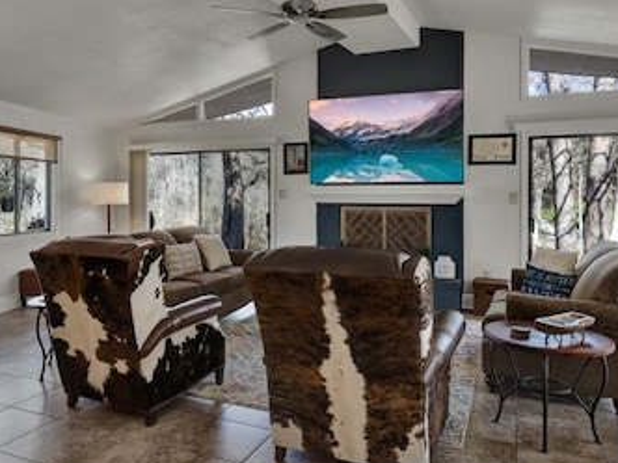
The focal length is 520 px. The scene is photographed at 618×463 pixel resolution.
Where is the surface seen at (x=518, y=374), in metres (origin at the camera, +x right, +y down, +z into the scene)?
(1.35, 0.92, 3.56)

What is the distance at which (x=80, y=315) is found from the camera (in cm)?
311

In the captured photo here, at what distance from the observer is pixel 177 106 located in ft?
24.6

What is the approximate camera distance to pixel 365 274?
222 cm

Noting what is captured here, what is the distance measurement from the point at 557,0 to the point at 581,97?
1794mm

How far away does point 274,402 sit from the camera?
2714 mm

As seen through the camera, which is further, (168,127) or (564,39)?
(168,127)

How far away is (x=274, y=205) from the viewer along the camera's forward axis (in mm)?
7213

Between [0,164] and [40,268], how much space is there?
368 centimetres

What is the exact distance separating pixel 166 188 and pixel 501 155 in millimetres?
4733

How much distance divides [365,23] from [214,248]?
302cm

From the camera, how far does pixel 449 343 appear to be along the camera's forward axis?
2.95 m

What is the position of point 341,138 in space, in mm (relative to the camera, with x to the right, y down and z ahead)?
(408, -1226, 6774)

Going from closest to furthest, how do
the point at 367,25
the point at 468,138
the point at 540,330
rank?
the point at 540,330 < the point at 367,25 < the point at 468,138

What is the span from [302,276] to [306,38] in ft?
15.3

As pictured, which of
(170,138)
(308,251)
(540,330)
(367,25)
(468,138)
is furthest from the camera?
(170,138)

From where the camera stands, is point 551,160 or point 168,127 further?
point 168,127

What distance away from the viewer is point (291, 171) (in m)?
7.13

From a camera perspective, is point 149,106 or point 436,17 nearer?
point 436,17

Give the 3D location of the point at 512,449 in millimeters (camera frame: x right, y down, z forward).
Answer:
(1101, 1177, 3001)

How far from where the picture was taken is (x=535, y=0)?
14.7 feet

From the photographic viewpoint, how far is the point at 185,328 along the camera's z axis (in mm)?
3428

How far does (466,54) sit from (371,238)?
2.51m
